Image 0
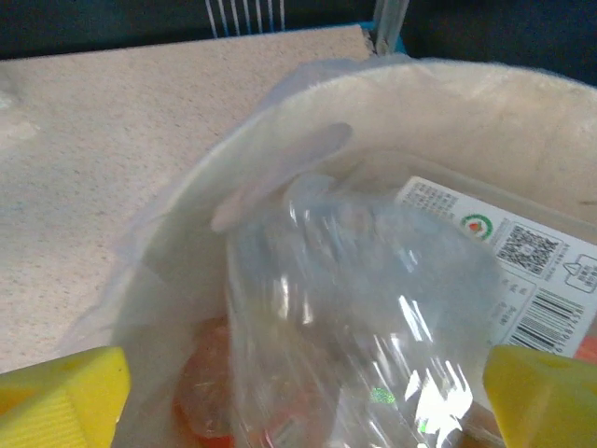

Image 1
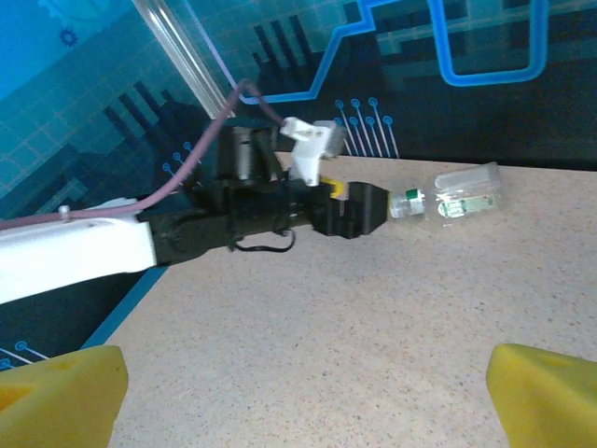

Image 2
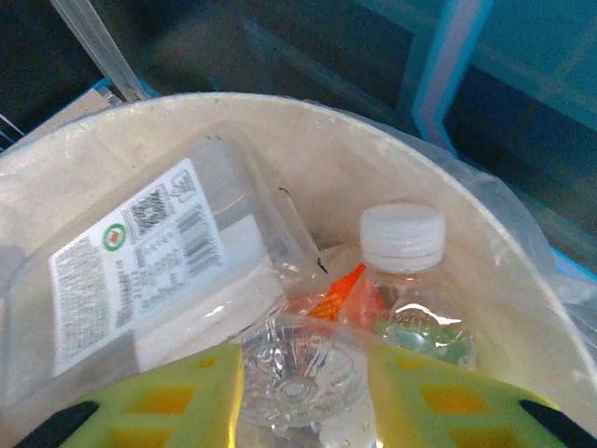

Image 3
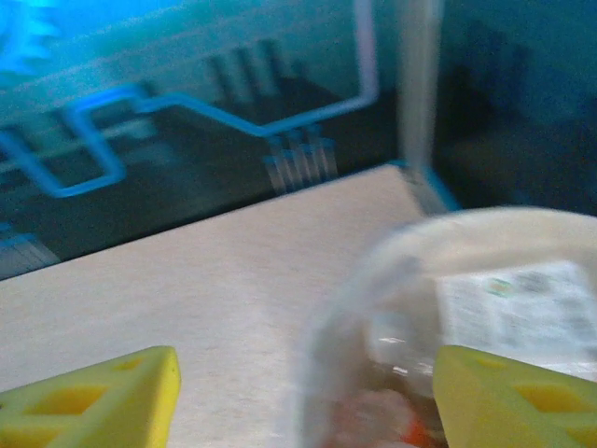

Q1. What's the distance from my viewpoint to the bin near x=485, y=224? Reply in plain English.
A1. In camera coordinates, the bin near x=485, y=224 has a depth of 10.2 in.

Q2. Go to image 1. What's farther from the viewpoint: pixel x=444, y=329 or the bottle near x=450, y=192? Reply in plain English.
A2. For pixel x=444, y=329 versus the bottle near x=450, y=192, the deeper object is the bottle near x=450, y=192.

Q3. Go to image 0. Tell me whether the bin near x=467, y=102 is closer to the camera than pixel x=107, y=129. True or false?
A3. true

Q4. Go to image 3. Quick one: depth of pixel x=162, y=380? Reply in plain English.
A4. The photo places pixel x=162, y=380 at a depth of 3.2 in.

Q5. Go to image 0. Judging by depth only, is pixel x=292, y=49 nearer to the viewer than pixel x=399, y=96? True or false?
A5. false

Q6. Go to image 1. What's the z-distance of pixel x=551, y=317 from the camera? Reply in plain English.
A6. Pixel x=551, y=317 sits 16.2 in from the camera.

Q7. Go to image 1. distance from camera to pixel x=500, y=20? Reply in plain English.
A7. Pixel x=500, y=20 appears at a camera distance of 17.6 in.

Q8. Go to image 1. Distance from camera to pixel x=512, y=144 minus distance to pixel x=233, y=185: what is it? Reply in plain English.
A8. Pixel x=512, y=144 sits deeper in the scene than pixel x=233, y=185, by 7.8 in.

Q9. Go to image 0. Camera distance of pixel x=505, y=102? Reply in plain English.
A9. In camera coordinates, pixel x=505, y=102 has a depth of 6.7 in.

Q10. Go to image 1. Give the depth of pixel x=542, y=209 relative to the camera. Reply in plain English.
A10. Relative to the camera, pixel x=542, y=209 sits at a depth of 20.0 in.

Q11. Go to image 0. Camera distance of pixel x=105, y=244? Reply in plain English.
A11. The distance between the lens and pixel x=105, y=244 is 17.4 in.

